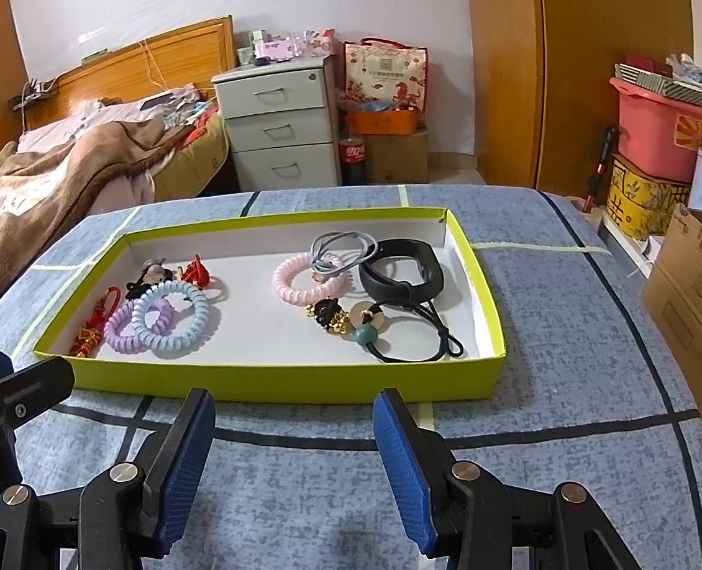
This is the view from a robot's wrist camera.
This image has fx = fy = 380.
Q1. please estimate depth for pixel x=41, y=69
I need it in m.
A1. approximately 1.442 m

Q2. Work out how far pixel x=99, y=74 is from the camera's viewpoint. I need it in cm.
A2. approximately 142.3 cm

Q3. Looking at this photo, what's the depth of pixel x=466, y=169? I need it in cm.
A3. approximately 170.8 cm

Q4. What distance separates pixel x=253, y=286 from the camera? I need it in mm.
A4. approximately 266 mm

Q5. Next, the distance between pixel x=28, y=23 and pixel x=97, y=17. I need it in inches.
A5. approximately 24.5 in

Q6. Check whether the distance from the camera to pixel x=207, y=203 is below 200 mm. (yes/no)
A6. no

